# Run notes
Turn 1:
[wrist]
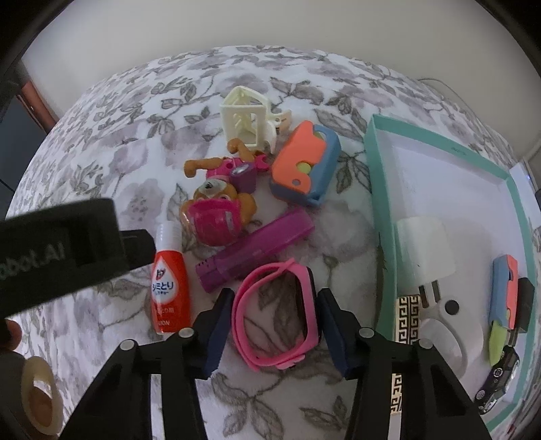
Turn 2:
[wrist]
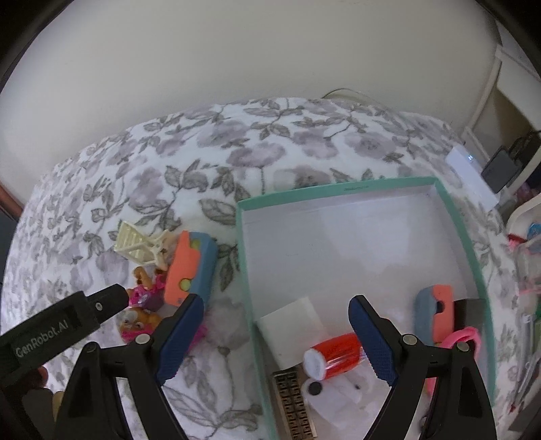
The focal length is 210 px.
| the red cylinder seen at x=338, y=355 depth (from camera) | 4.3 inches |
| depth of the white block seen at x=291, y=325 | 5.3 inches |
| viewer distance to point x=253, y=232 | 7.7 inches |
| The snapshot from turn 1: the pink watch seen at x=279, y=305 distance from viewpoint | 4.9 inches |
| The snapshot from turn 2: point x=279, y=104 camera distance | 11.7 inches |
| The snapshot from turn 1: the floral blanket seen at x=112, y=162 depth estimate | 7.0 inches |
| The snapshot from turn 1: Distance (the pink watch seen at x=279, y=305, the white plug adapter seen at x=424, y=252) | 3.8 inches |
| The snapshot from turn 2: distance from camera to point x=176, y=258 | 6.8 inches |
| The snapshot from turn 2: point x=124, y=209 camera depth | 9.0 inches |
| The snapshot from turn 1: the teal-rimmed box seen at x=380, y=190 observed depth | 5.0 inches |
